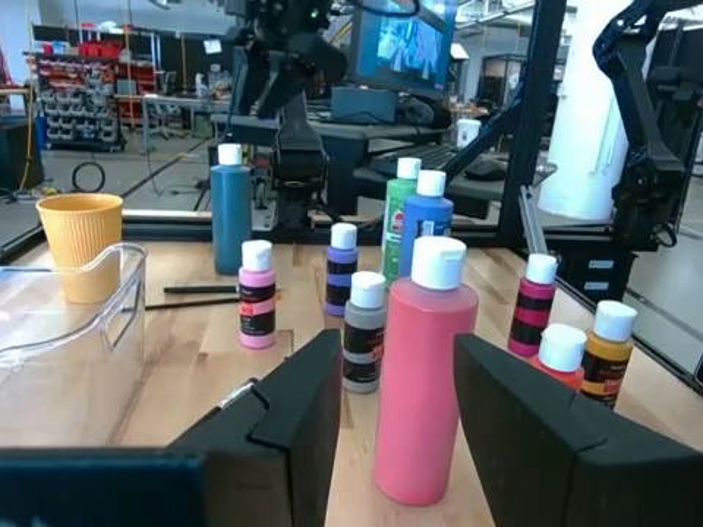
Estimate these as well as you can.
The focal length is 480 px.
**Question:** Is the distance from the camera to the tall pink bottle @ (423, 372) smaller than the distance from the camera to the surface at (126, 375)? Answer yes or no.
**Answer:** Yes.

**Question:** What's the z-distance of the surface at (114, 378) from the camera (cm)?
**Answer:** Seen from the camera, the surface at (114, 378) lies at a depth of 32.2 centimeters.

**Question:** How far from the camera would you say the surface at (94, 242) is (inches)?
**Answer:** From the viewpoint of this photo, the surface at (94, 242) is 19.4 inches away.

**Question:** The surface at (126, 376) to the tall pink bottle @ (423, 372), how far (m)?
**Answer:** The vector from the surface at (126, 376) to the tall pink bottle @ (423, 372) has a length of 0.226 meters.

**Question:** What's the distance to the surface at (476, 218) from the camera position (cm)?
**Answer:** The surface at (476, 218) has a depth from the camera of 93.2 centimeters.

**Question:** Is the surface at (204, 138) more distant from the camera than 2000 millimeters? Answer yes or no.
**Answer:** Yes.

